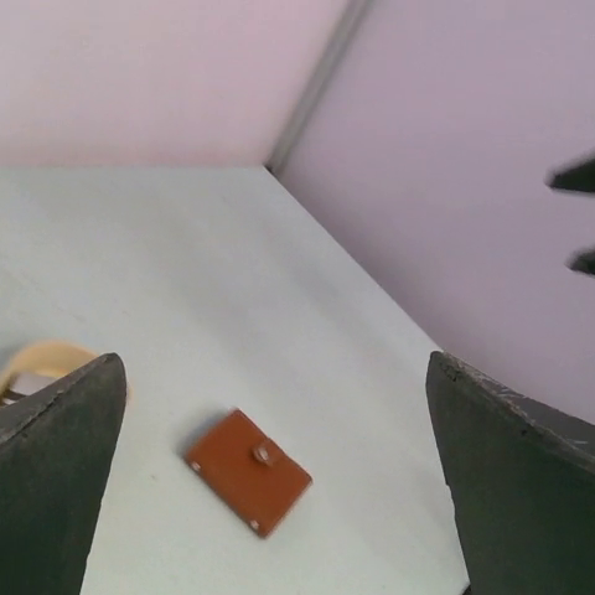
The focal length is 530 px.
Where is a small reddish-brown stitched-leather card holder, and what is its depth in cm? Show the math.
Location: (257, 480)
Edge pixels: (208, 430), (288, 509)
Apparent span = √((288 - 208)² + (509 - 430)²) = 112 px
Actual span ≈ 10.3 cm
Depth = focal length · actual span / apparent span = 530 · 10.3 / 112 = 48.7 cm
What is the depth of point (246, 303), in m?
0.695
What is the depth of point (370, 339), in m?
0.766
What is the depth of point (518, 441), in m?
0.091
